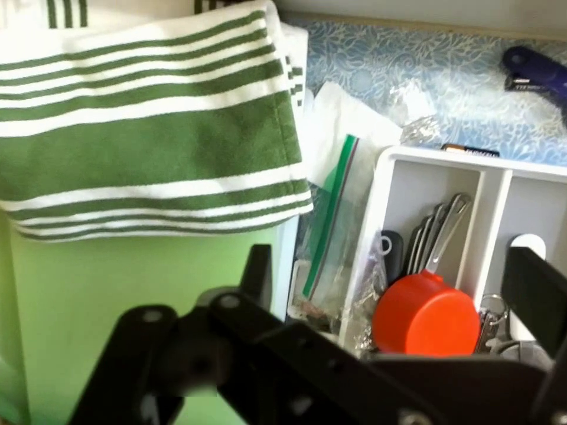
Please report the distance between the lens and the green-and-white striped cloth at (147, 148). A rough figure will do.
roughly 0.35 m

What's the camera's distance to the red measuring cup at (427, 319)? A rough figure will do.
roughly 0.36 m

What is the depth value of the divided tray at (492, 218)? A rough figure will do.
roughly 0.39 m

Range to the point at (35, 78)? A rough figure will do.
roughly 0.36 m

